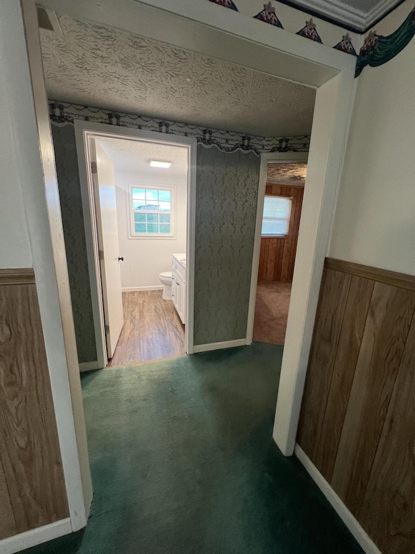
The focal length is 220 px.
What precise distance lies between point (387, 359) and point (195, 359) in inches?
68.9

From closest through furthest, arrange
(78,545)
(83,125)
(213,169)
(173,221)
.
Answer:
(78,545)
(83,125)
(213,169)
(173,221)

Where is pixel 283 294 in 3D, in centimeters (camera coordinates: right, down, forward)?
(154, 35, 452)

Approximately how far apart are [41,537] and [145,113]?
99.8 inches

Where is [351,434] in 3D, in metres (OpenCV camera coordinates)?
(0.66, 0.72, 1.02)

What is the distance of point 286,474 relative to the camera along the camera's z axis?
128 centimetres

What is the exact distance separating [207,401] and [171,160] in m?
2.88

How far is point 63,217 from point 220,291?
154 centimetres

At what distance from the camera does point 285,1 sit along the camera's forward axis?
0.83 meters

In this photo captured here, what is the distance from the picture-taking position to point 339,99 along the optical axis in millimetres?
962

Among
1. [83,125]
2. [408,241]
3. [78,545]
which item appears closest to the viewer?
[408,241]

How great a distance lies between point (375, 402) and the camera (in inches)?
35.9

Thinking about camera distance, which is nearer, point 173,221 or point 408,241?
point 408,241

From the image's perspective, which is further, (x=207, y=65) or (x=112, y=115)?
(x=112, y=115)

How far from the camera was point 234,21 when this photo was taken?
0.78 metres

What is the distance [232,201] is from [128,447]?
2.09 meters

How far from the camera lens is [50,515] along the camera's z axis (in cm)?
97

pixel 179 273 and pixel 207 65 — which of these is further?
pixel 179 273

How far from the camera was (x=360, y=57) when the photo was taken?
95 centimetres

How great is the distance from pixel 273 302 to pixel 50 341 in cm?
371

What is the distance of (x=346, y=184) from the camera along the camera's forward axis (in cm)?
101

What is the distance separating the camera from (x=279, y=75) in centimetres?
98

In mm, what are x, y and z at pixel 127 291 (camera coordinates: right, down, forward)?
(-1525, 284, 4262)
